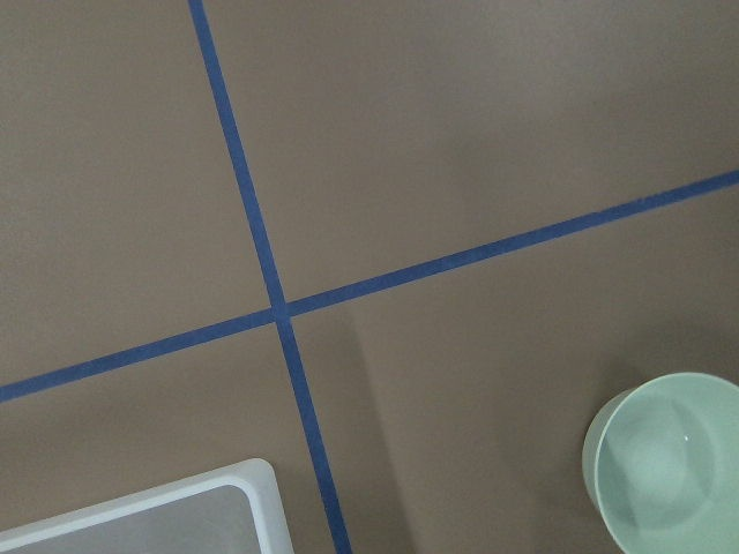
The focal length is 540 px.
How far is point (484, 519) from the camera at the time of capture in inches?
13.69

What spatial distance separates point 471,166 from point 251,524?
0.923 feet

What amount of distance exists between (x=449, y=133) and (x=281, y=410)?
22.4 cm

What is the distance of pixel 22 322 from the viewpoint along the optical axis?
13.97 inches

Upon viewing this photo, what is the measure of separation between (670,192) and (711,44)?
12.2 centimetres

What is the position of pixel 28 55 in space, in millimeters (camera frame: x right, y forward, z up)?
(-243, 379, 159)

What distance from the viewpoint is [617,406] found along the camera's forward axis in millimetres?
330

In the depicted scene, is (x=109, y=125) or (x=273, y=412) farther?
(x=109, y=125)

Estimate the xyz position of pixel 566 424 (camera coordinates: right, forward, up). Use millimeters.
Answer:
(131, 358, -96)

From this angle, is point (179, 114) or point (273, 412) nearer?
point (273, 412)

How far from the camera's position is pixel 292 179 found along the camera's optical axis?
0.374m

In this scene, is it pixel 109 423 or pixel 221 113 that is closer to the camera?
pixel 109 423

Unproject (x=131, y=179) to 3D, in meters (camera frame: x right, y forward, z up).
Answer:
(-0.165, 0.370, 0.070)

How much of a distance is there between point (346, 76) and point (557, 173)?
0.165 metres

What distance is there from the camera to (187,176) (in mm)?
372

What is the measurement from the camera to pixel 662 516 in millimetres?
349

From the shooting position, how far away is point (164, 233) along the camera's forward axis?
366 millimetres

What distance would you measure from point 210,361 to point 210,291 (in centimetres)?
4.7

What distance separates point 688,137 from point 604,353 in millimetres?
171

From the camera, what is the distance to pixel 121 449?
346 millimetres

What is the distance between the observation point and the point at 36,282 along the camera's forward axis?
1.177 feet
